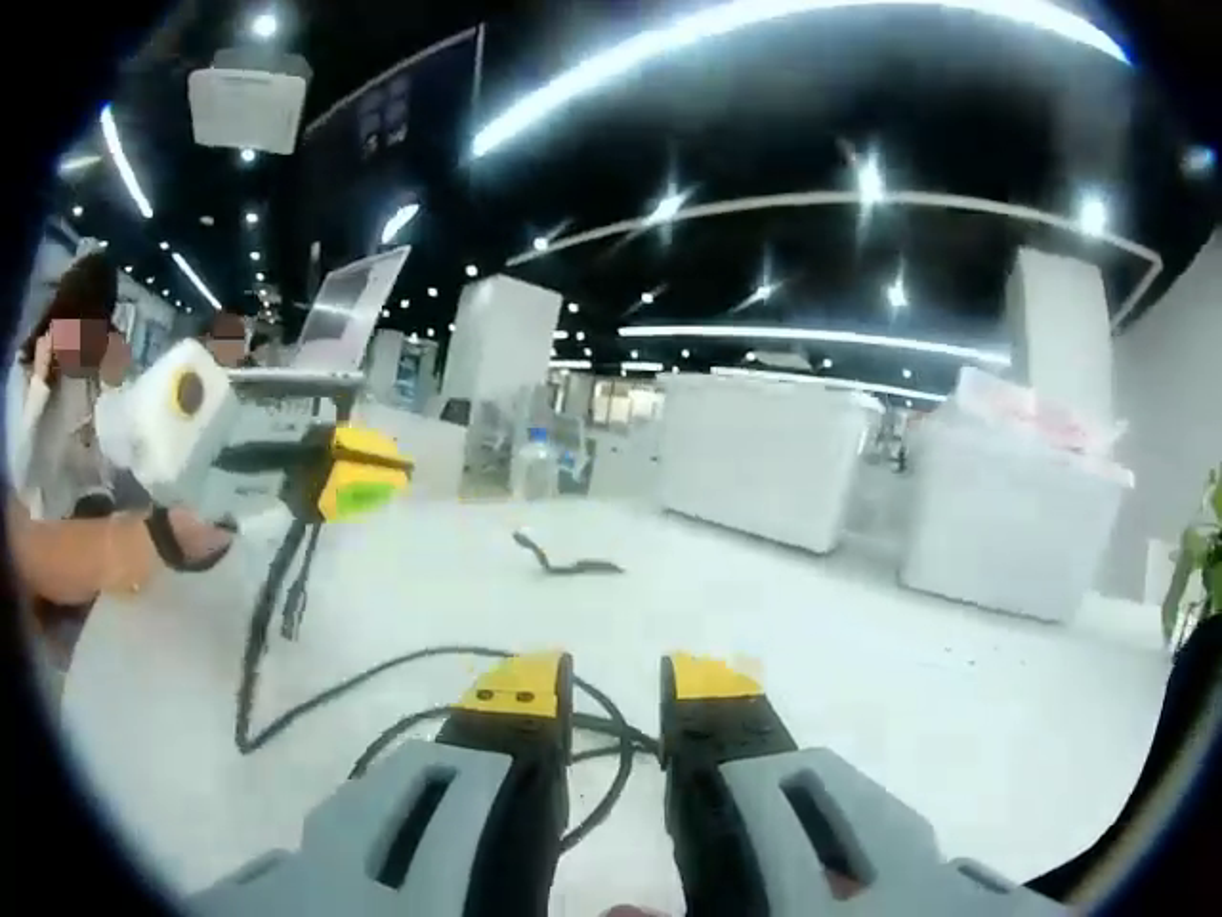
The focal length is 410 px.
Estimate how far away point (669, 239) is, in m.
3.663
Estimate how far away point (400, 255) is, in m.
0.567
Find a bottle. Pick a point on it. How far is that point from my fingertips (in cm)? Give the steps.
Where the fingertips would meet: pixel (662, 624), depth ≈ 12.8 cm
Bottle: pixel (537, 469), depth ≈ 51.8 cm
Ahead = object depth − fingertip depth = 51.8 − 12.8 = 39.0 cm
Right of the fingertips ≈ -13.0 cm
Down from the fingertips ≈ -4.3 cm
Distance = √(ahead² + right² + down²) = √(39.0² + (-13.0)² + (-4.3)²) = 41.3 cm
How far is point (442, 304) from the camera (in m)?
4.905
